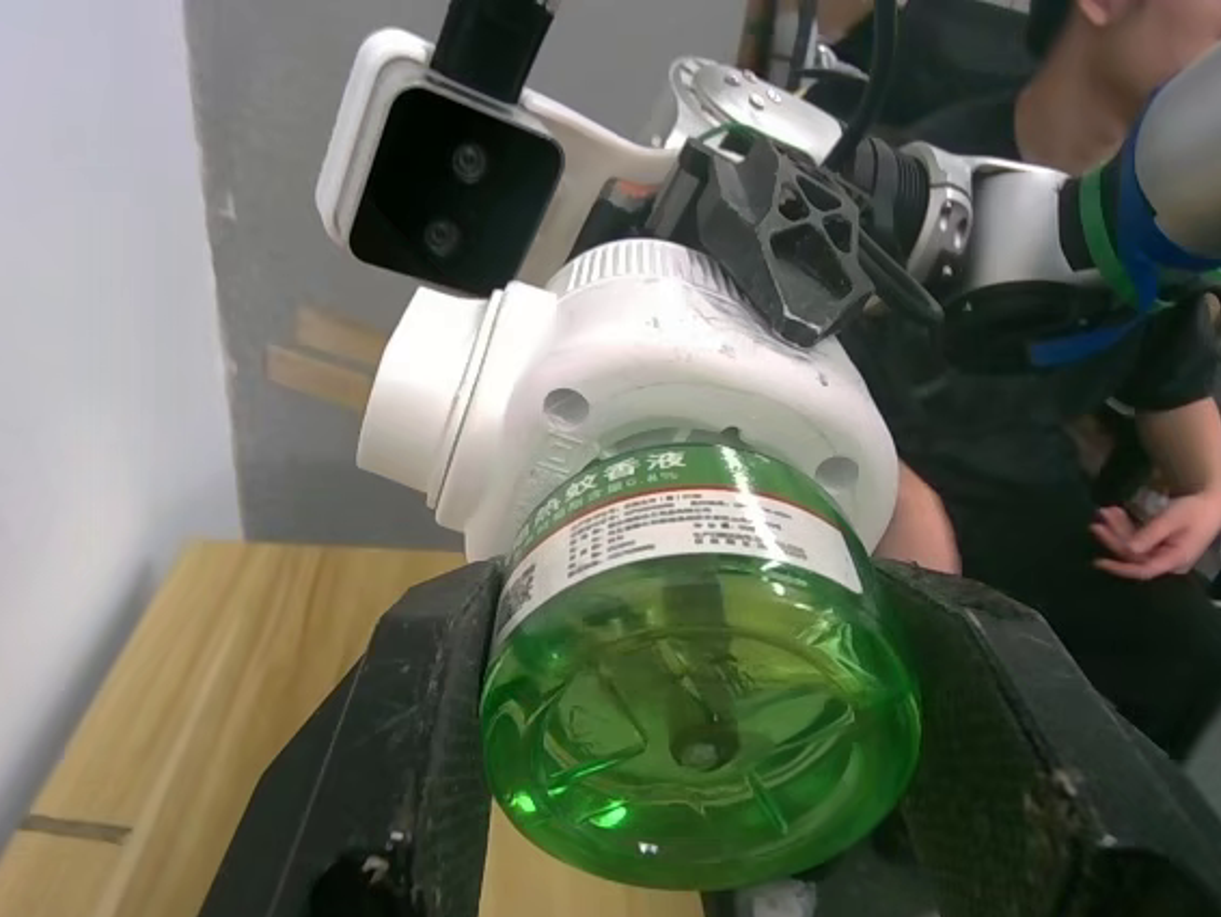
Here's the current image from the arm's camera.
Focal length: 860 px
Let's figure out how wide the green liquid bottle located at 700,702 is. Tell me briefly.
The estimated width of the green liquid bottle located at 700,702 is 3.7 cm.
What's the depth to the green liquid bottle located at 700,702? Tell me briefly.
In camera coordinates, the green liquid bottle located at 700,702 has a depth of 7.8 cm.
